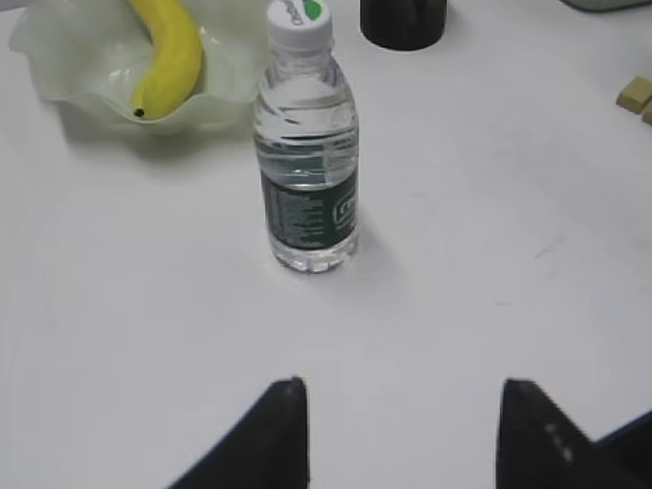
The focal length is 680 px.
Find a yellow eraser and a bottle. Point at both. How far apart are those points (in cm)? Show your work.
Yellow eraser: pixel (642, 88), depth ≈ 56.2 cm
Bottle: pixel (307, 123), depth ≈ 35.5 cm
Offset in the image plane ≈ 25.7 cm
Depth offset = 56.2 - 35.5 = 20.7 cm
Total distance = √(offset in the image plane² + depth offset²) = √(25.7² + 20.7²) = 33.0 cm
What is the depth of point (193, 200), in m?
0.48
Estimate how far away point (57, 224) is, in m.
0.46
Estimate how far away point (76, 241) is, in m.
0.45
